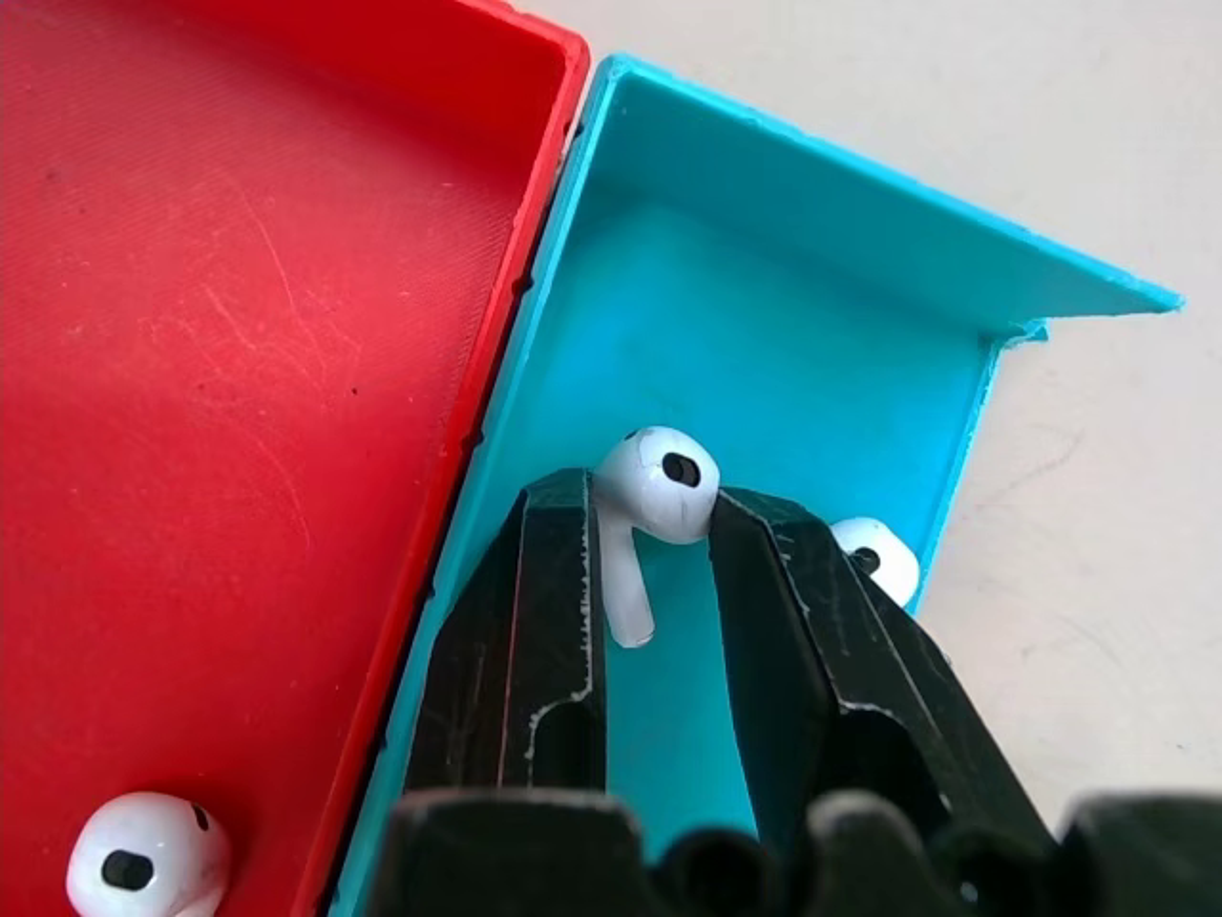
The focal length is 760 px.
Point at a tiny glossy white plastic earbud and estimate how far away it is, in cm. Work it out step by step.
Pixel: (881, 554)
Endpoints: (844, 521), (916, 589)
Size in pixels = √((916 − 844)² + (589 − 521)²) = 99 px
True size ≈ 1.3 cm
Distance = focal length × true size ÷ size in pixels = 760 × 1.3 ÷ 99 = 10.0 cm
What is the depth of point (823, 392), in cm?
11.8
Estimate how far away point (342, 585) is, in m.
0.105
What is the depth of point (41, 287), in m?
0.100
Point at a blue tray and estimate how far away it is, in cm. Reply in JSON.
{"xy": [749, 287], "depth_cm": 11.5}
